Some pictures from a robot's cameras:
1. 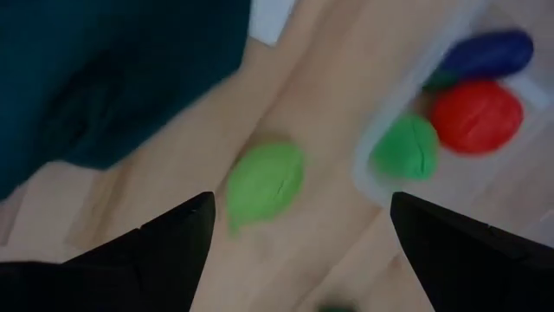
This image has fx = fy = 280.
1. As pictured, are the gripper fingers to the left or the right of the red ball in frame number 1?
Left
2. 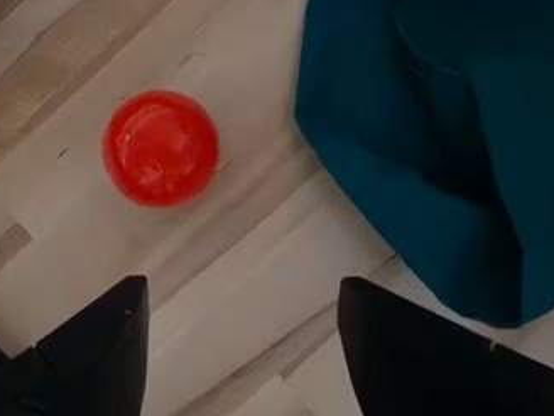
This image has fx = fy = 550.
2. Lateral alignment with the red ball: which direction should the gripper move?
Left
